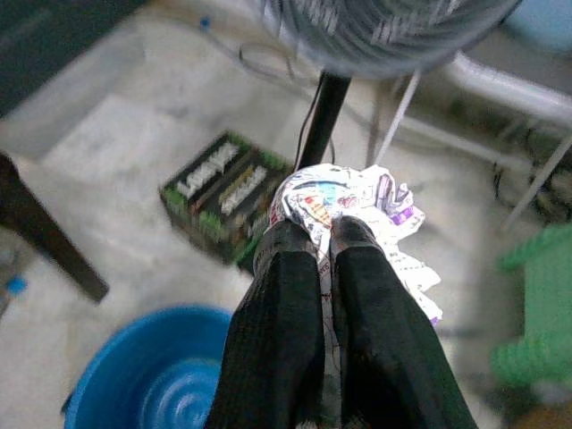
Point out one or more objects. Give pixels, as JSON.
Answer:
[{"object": "crumpled wrapper", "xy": [358, 209]}]

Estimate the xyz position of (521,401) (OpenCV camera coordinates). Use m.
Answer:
(0.509, 0.415, 0.778)

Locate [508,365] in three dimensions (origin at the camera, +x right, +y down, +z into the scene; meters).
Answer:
(0.470, 0.330, 0.760)

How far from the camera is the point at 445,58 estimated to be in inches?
12.09

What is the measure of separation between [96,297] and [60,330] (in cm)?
8.9

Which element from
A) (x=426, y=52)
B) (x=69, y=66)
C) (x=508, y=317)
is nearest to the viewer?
(x=426, y=52)

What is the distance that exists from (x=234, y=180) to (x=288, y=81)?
20.77 inches

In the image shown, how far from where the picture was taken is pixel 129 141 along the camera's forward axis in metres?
0.94

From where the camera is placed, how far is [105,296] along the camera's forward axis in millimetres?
751

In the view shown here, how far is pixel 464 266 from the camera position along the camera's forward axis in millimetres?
909

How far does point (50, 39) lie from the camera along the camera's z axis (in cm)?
93.2

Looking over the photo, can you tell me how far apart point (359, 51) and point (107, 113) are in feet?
2.79

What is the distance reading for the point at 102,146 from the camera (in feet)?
3.02

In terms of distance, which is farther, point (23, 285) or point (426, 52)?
point (23, 285)

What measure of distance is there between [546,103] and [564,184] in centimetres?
54.1

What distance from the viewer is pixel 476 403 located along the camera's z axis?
30.07 inches

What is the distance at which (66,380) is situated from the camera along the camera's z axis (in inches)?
26.40

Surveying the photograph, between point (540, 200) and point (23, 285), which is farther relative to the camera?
point (540, 200)
